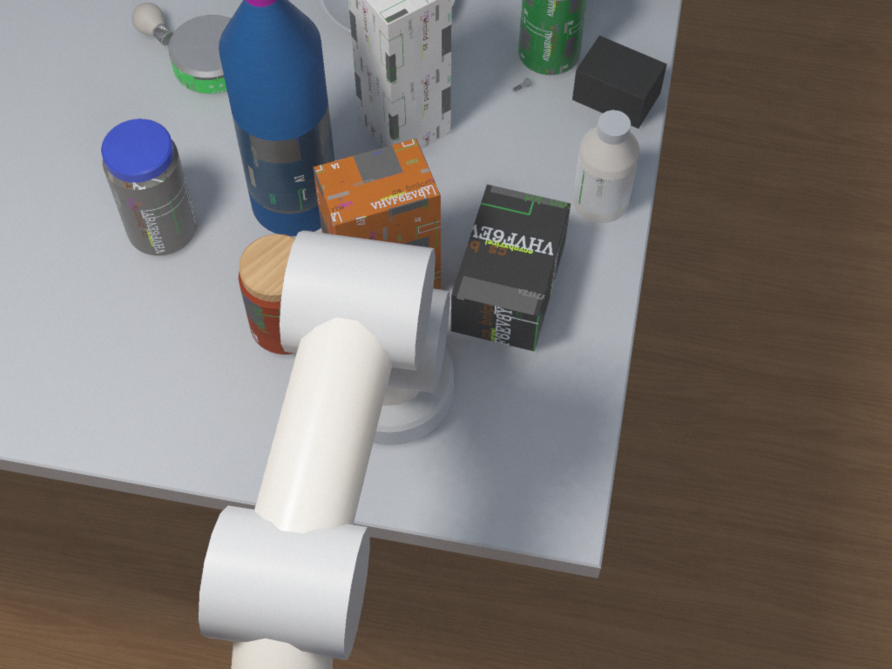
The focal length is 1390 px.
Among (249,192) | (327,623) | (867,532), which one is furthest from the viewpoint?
(867,532)

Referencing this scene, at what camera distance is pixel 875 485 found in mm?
2080

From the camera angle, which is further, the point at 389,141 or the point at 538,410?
the point at 389,141

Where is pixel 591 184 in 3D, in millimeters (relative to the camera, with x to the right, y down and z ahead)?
(139, -144, 1330)

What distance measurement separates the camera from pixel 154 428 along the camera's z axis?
1.27 meters

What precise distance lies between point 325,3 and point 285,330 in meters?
0.63

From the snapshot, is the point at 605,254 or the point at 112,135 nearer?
the point at 112,135

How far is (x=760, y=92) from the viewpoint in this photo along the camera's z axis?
2.44m

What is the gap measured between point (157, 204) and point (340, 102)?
0.26 metres

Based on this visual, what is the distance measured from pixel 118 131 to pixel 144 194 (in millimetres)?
61

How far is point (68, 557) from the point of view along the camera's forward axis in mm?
2021

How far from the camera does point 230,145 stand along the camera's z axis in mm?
1424

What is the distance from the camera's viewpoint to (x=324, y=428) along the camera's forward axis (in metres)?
0.93

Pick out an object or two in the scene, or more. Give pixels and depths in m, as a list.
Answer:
- bulb (151,22): 1.469 m
- jar (149,186): 1.255 m

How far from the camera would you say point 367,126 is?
1.43 metres

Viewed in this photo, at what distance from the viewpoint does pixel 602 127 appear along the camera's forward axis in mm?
1281

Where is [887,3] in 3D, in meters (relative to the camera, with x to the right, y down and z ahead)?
(0.811, -0.607, 2.546)

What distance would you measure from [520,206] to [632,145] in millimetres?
120
